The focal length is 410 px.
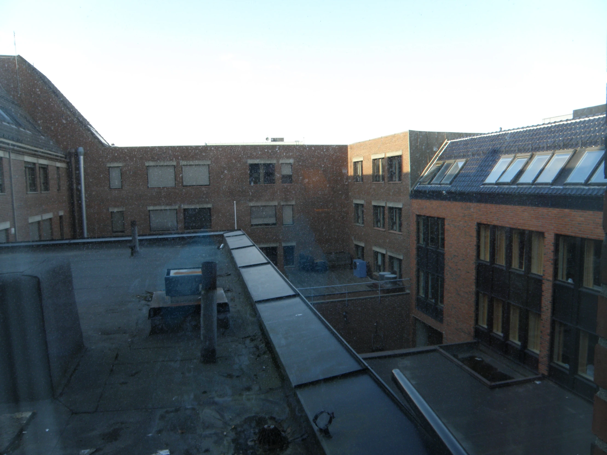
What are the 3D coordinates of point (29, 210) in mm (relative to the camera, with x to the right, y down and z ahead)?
(-12066, -742, 18156)

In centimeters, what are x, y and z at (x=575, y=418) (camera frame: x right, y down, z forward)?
(645, 453, 976)

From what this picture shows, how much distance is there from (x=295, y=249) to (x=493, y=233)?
53.8 feet

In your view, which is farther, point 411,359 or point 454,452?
point 411,359

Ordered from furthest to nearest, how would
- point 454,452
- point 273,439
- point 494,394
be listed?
point 494,394 → point 273,439 → point 454,452

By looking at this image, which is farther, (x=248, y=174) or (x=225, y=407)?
(x=248, y=174)

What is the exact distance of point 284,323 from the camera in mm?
5051

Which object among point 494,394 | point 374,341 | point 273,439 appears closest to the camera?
point 273,439

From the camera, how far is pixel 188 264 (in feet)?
32.3

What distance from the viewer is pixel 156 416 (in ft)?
10.8

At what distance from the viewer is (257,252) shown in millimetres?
10164

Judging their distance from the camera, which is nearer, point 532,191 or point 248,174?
point 532,191

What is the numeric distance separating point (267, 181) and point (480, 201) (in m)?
16.2

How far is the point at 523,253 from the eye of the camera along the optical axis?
13523mm

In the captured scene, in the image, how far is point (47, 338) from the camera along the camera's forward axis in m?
3.50

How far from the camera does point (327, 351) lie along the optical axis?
13.7 feet

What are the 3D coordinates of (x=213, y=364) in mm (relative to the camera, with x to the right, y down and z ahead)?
(-922, 1403, 4207)

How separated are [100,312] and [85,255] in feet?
20.5

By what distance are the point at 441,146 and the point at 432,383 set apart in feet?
43.3

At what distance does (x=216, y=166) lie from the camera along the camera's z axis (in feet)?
89.7

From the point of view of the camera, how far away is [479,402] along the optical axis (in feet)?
34.5

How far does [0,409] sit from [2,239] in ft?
49.5

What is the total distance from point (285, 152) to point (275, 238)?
5968 mm
